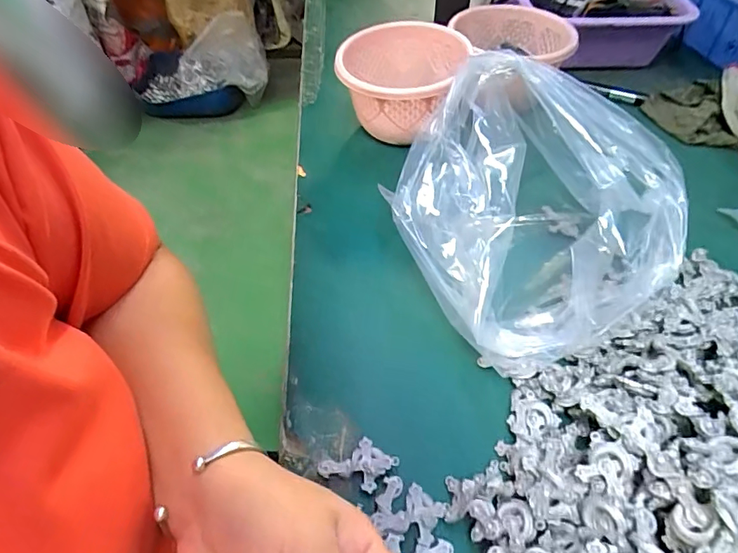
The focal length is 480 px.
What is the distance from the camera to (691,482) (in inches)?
9.32

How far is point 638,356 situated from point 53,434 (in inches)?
13.75

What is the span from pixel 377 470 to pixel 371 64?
0.47 meters

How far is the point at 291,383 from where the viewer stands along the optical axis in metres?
0.36

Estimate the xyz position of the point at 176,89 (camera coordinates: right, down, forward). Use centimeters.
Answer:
(-82.5, -80.0, 204.9)

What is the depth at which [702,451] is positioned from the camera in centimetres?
25.6

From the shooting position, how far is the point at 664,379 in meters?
0.30

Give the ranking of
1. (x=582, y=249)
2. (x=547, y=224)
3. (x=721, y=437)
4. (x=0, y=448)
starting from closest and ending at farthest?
(x=0, y=448) → (x=721, y=437) → (x=582, y=249) → (x=547, y=224)

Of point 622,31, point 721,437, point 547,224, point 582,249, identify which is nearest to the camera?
point 721,437

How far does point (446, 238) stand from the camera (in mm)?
373

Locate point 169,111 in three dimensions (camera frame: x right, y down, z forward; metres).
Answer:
(-0.873, -0.720, 2.093)

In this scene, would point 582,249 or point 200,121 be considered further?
point 200,121

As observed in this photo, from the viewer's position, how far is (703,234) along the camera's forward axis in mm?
473

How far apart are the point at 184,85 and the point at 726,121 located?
200.1 centimetres

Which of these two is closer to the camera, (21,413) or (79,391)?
(21,413)

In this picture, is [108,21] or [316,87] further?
[108,21]

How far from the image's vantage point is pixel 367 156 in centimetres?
57.3

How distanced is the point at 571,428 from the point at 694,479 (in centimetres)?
8.3

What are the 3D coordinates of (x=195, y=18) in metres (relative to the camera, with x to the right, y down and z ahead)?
(-0.772, -1.154, 2.137)

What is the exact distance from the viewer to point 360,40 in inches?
22.44

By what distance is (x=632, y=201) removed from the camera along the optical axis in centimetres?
29.5

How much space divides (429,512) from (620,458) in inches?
4.54

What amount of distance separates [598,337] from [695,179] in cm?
27.1
